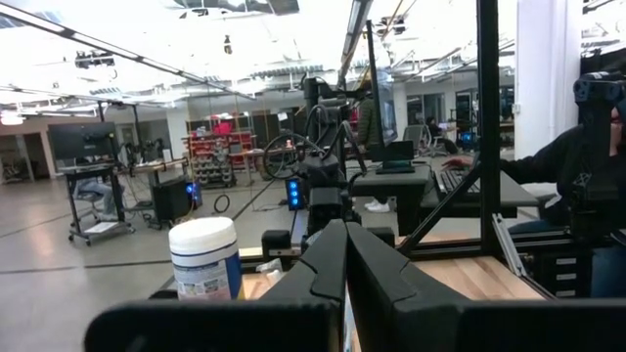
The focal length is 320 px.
I'd like the distance from the camera to point (7, 115). A rough figure will do. 441 cm
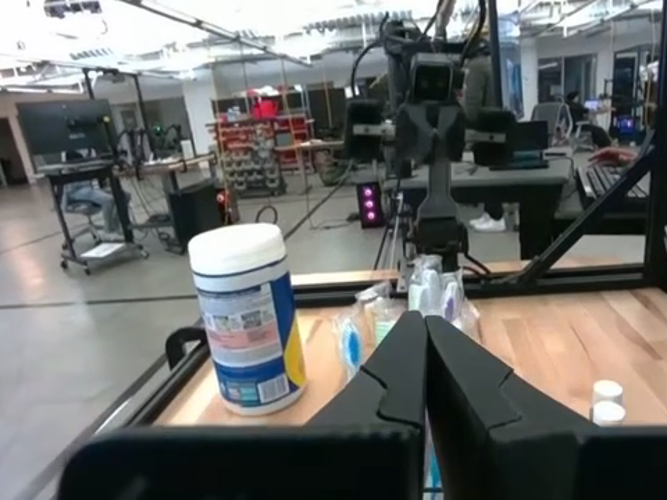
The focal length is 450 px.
I'd like the distance from the camera to point (129, 336). A rough figure will do. 247 cm
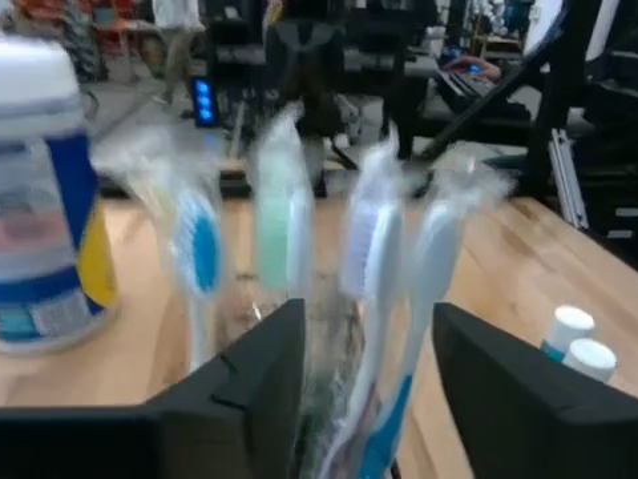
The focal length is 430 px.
I'd like the distance from the camera to point (468, 377). A rough figure will do. 8 cm
